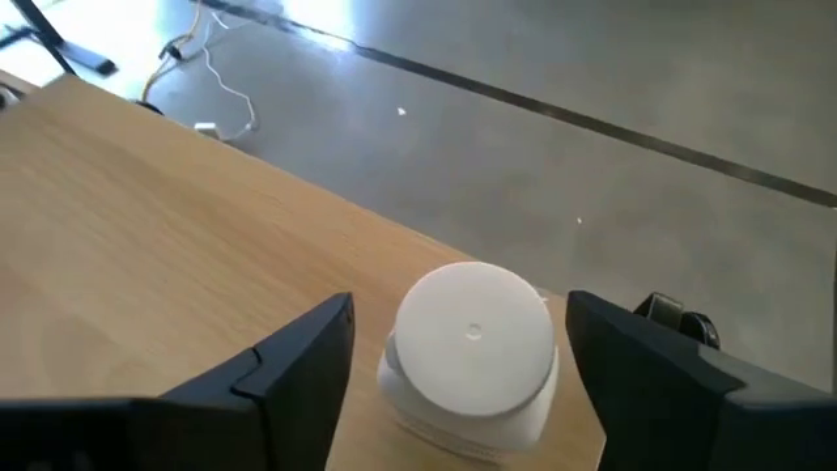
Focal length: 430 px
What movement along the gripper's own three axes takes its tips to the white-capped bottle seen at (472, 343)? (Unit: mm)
0 to the right, 3 down, 12 back
